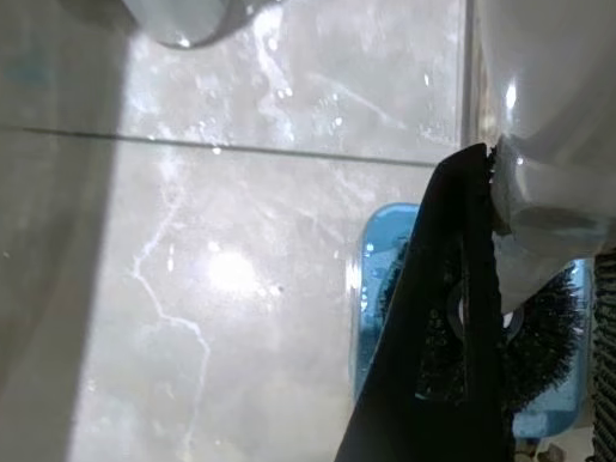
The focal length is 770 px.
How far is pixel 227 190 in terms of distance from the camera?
1.716 ft

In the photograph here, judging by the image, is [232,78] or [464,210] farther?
[232,78]

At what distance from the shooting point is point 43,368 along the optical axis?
0.516 meters

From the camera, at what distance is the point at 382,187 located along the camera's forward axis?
517 mm

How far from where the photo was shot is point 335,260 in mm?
516

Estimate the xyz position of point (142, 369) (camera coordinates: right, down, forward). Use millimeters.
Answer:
(-99, 86, 514)

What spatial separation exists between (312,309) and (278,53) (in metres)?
0.173

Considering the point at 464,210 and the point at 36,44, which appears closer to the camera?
the point at 464,210

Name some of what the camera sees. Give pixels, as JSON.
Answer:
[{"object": "bristles", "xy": [540, 336]}, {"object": "blue holder", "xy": [372, 279]}]

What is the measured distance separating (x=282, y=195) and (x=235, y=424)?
0.149m

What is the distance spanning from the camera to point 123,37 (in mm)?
535

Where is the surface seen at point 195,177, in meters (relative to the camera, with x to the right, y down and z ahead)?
(-0.070, -0.035, 0.525)

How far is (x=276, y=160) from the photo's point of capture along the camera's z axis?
0.523 m

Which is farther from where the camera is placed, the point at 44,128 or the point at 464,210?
the point at 44,128

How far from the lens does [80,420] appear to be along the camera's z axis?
512 millimetres

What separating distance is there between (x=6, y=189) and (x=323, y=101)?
205mm

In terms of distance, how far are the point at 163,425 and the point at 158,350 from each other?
1.84 inches

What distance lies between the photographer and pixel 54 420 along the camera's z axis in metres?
0.513
